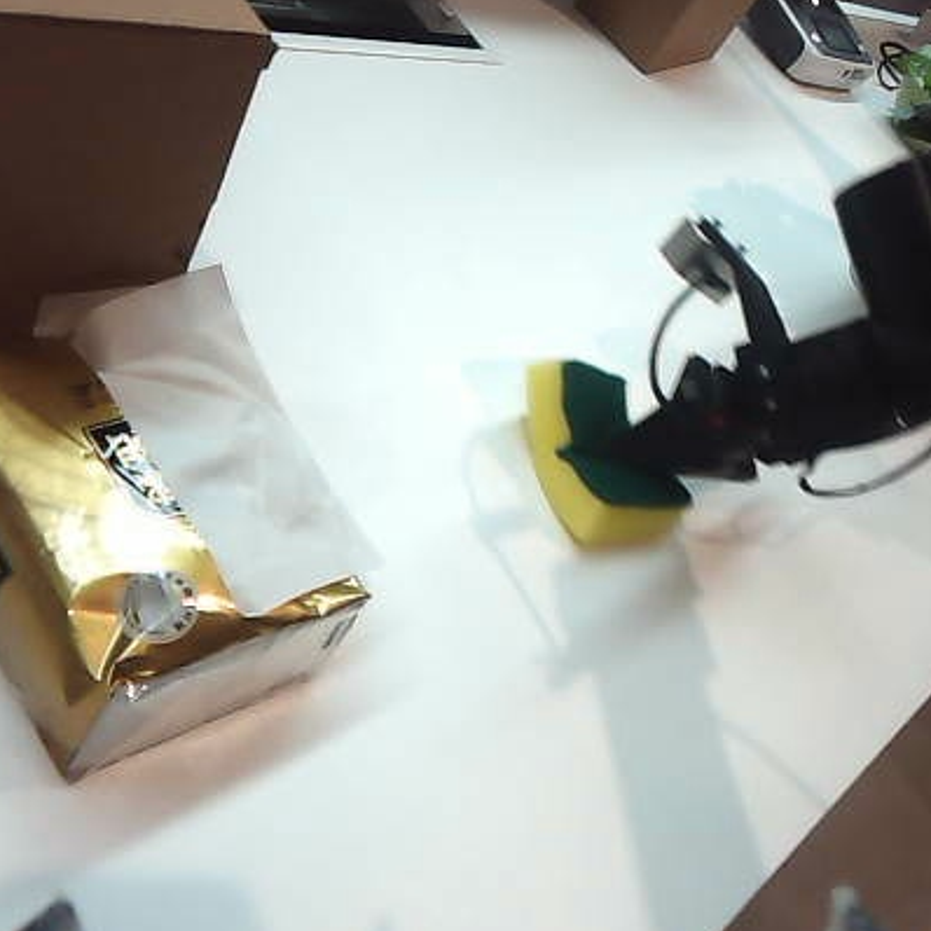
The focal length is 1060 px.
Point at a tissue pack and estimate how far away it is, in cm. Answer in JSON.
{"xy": [85, 571], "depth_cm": 31.9}
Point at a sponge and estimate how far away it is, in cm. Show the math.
Location: (611, 504)
Edges: (540, 364), (643, 541)
Span in pixels = sqrt((643 - 540)^2 + (541 - 364)^2) = 205 px
Real span: about 10.9 cm
Depth = focal length * real span / span in pixels = 1060 * 10.9 / 205 = 56.4 cm
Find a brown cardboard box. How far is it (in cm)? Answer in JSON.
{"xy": [17, 118], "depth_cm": 29.4}
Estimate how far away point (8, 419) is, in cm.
33.2
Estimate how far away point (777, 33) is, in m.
1.184
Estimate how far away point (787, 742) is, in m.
0.532
